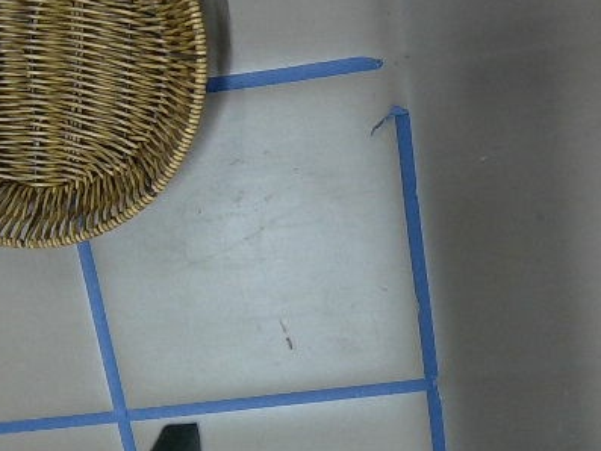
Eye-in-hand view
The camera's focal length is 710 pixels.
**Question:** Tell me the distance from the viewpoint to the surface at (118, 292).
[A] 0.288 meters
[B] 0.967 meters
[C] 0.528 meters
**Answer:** [C] 0.528 meters

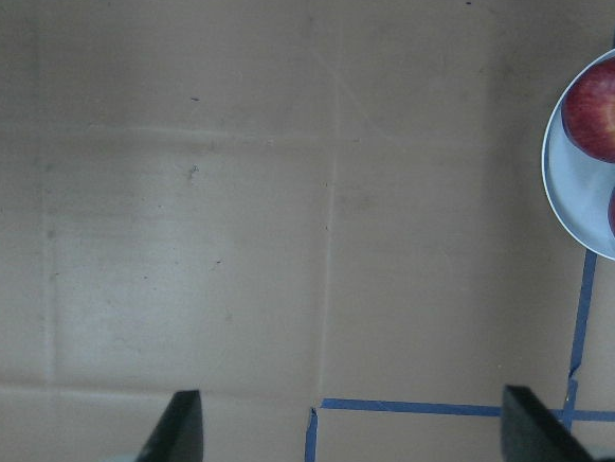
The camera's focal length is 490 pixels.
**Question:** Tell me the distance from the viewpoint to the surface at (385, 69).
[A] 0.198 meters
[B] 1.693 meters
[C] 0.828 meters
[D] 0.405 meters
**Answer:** [D] 0.405 meters

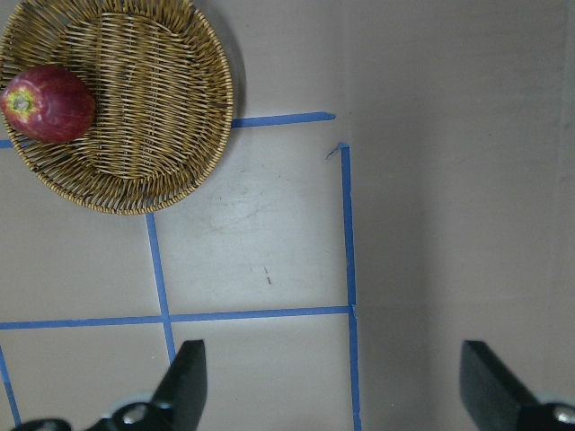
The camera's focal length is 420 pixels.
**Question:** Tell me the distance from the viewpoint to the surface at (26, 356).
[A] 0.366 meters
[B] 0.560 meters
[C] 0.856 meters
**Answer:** [B] 0.560 meters

